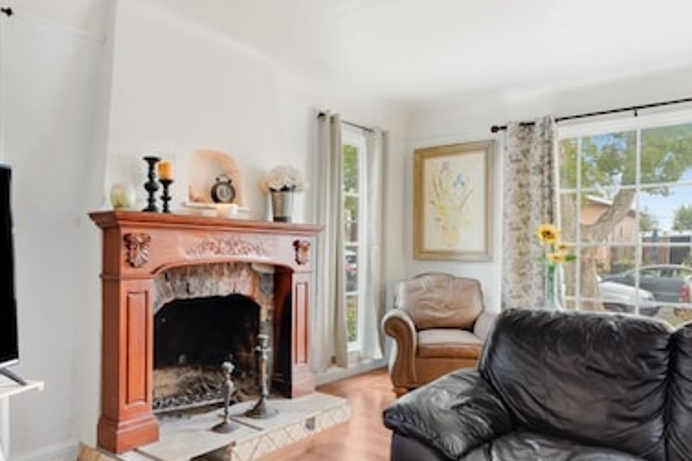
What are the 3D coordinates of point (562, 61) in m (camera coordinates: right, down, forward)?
(1.62, -1.28, 4.20)

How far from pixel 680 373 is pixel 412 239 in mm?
3439

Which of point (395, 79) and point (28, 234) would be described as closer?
point (28, 234)

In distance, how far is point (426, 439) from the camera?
1.99 metres

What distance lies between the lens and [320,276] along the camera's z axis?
4.39 metres

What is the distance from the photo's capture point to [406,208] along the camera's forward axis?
5.57m

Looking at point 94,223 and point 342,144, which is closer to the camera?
point 94,223

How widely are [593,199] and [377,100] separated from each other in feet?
6.87

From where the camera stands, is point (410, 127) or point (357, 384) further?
point (410, 127)

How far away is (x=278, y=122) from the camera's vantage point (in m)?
3.93

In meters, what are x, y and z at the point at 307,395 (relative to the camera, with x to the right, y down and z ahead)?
(-0.29, 1.19, 3.75)

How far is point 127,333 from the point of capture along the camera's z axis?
2676 mm

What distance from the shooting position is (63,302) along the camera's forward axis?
2.74 meters

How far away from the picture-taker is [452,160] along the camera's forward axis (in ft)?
17.2

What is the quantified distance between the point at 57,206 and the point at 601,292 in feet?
13.7

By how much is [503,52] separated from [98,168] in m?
2.92

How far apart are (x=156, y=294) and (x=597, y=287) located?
142 inches

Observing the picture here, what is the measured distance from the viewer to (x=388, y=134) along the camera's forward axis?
17.1 feet

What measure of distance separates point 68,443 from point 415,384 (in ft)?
8.25

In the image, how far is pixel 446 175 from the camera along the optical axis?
17.3ft

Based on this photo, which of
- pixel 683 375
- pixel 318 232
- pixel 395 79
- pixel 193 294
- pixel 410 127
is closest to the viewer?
pixel 683 375

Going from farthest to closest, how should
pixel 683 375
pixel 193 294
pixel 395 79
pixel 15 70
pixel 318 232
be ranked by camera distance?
pixel 395 79 → pixel 318 232 → pixel 193 294 → pixel 15 70 → pixel 683 375

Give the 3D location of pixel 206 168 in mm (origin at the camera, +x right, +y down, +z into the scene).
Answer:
(-914, -403, 3350)
